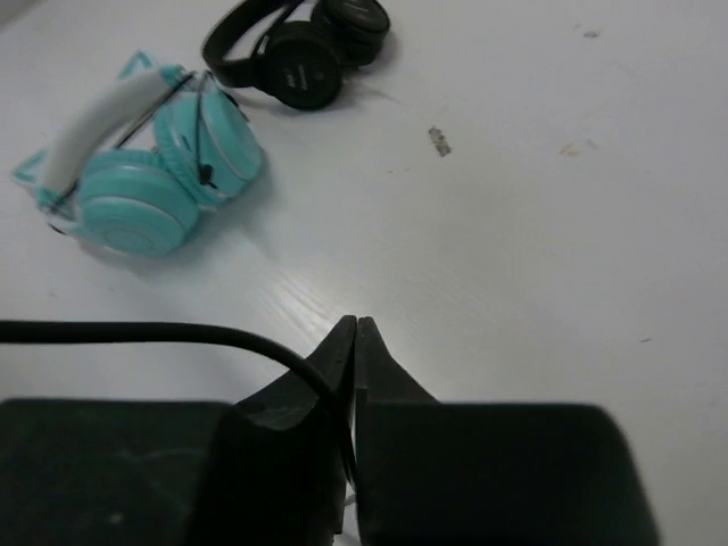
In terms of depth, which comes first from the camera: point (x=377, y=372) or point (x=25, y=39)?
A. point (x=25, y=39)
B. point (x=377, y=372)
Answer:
B.
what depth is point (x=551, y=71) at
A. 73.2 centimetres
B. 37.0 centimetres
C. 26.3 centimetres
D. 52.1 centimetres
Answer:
B.
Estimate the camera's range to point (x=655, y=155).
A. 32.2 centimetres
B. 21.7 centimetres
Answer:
A.
